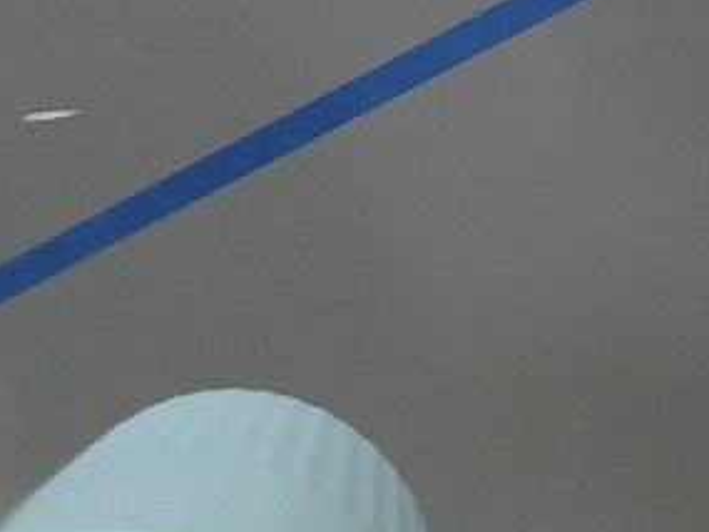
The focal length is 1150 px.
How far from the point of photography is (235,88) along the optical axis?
32.2cm

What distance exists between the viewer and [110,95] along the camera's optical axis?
1.073 feet

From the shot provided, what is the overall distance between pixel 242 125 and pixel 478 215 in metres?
0.07

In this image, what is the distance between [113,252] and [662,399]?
16.1cm

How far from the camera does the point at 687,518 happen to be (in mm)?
326

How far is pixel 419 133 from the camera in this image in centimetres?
31.8

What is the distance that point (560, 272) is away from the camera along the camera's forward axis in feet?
1.04

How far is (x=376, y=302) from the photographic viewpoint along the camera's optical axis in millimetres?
327

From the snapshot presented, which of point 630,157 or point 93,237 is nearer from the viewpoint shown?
point 630,157

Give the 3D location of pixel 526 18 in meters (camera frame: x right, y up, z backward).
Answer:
(0.047, 0.067, -0.307)

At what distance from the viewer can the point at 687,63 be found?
0.30m

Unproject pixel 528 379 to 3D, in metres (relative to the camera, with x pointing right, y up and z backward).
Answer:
(0.048, -0.031, -0.325)

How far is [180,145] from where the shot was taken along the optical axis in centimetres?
32.7

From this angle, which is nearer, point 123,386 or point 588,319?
point 588,319

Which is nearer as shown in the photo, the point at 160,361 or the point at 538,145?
the point at 538,145

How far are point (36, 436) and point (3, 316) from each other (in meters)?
0.04

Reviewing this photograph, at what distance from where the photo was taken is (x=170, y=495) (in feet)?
0.51

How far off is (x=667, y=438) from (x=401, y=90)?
12.1 cm

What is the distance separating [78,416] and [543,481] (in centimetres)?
13.6

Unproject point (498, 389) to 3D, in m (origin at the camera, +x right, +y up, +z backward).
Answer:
(0.040, -0.034, -0.326)

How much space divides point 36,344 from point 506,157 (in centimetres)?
14.8
